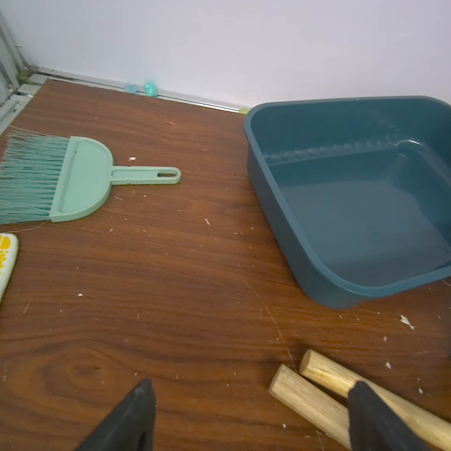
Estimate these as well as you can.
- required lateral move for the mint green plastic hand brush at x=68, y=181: left
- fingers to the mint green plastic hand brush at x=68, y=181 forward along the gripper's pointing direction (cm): 22.8
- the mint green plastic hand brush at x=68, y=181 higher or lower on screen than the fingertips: higher
